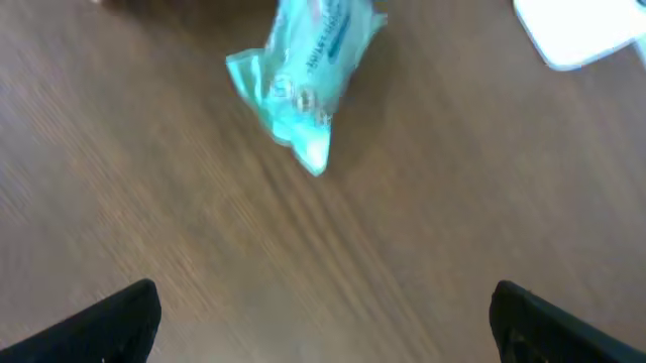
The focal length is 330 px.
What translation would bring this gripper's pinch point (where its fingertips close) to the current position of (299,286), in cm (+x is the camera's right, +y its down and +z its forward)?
(-1.3, 3.3, 11.6)

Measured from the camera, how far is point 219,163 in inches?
7.93

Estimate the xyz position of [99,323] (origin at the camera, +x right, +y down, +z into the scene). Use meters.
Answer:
(-0.049, 0.031, 0.072)

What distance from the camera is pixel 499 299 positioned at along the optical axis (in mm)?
91

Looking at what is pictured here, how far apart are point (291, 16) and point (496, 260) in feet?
0.783

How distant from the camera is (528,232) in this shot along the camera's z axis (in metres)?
0.280

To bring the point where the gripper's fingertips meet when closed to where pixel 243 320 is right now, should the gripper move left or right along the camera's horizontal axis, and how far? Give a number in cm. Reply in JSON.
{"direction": "left", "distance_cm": 4.6}

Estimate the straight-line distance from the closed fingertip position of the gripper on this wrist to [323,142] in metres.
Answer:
0.111

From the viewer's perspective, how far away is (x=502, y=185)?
275 millimetres

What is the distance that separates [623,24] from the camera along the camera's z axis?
252mm

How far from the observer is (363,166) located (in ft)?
0.767

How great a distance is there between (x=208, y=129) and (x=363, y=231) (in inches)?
4.83

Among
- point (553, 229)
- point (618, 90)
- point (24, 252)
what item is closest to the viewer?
point (24, 252)

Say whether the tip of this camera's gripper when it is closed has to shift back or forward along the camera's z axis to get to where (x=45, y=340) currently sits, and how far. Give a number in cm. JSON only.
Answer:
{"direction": "back", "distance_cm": 3.3}

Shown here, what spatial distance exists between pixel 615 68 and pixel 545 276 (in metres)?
0.238

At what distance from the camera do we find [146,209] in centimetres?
18.6

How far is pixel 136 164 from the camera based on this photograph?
18.6cm

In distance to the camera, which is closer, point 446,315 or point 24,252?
point 24,252

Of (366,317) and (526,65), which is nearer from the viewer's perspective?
(366,317)

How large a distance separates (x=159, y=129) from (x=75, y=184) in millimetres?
52

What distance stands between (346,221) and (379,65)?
0.120 meters

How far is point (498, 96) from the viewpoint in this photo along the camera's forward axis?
11.13 inches

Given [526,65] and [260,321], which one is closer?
[260,321]

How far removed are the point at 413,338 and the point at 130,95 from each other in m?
0.244

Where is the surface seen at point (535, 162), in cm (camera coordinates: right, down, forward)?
(19.2, -1.6, 29.0)

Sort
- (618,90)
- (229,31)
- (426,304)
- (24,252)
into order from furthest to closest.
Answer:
(618,90) → (426,304) → (229,31) → (24,252)

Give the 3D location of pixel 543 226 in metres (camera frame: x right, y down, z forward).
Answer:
(0.197, 0.040, 0.286)
